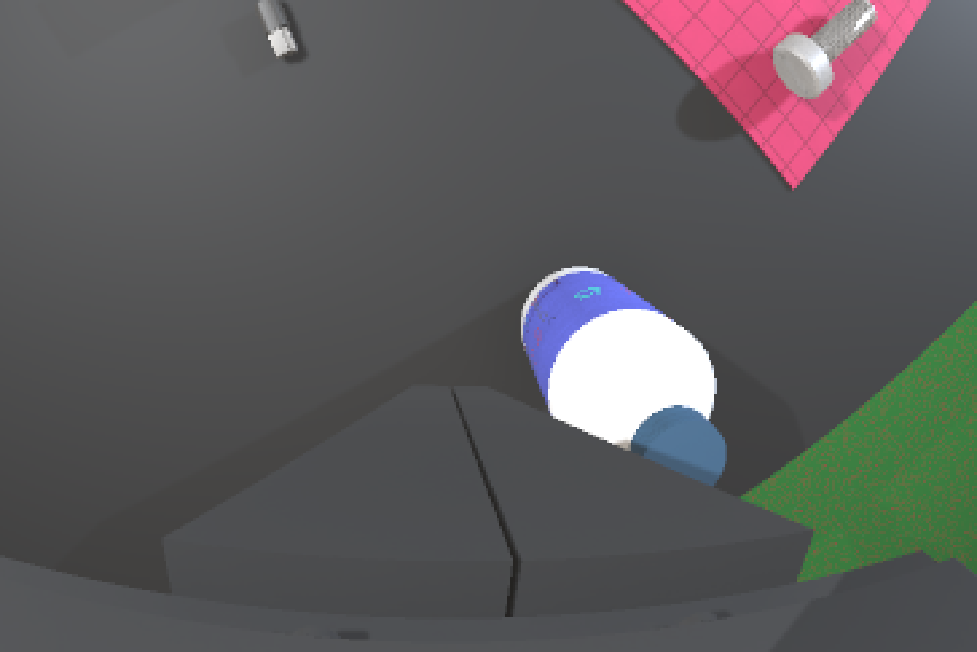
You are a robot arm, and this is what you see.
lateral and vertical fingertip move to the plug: left by 0.086 m / up by 0.138 m
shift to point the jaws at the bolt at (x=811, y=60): right by 0.210 m / up by 0.127 m
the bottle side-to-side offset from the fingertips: right by 0.065 m
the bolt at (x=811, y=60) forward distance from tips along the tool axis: 0.146 m
